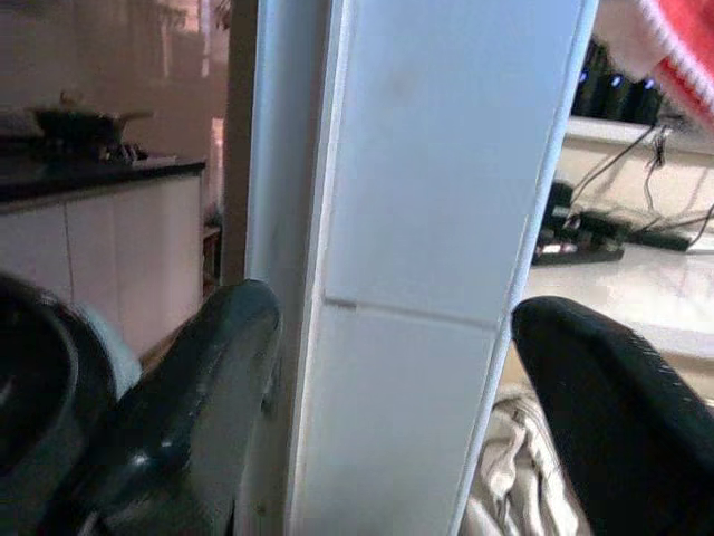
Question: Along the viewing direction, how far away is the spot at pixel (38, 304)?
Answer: About 0.247 m.

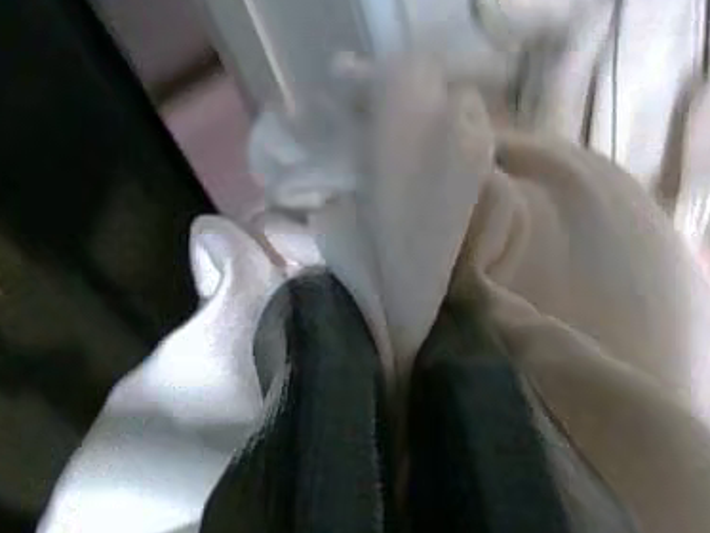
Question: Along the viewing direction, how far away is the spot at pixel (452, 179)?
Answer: About 0.096 m.

